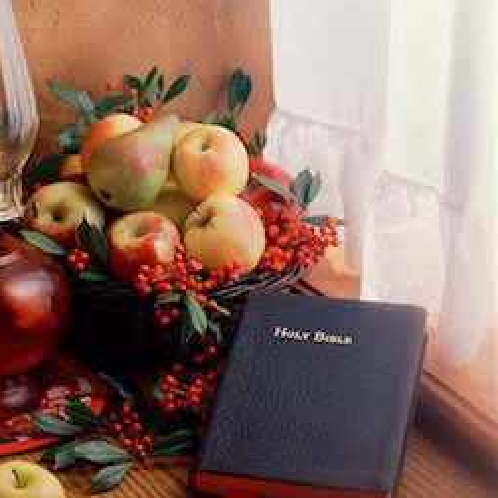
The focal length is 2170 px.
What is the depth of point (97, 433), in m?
1.621
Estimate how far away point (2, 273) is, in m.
1.614
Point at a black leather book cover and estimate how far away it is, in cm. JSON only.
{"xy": [315, 404], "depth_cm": 155.6}
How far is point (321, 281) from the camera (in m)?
1.882
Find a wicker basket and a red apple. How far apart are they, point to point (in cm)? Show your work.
Wicker basket: pixel (137, 327), depth ≈ 167.8 cm
Red apple: pixel (62, 210), depth ≈ 171.8 cm
Difference across the image ≈ 10.7 cm
Depth difference = 171.8 - 167.8 = 4.0 cm
Distance = √(difference across the image² + depth difference²) = √(10.7² + 4.0²) = 11.4 cm
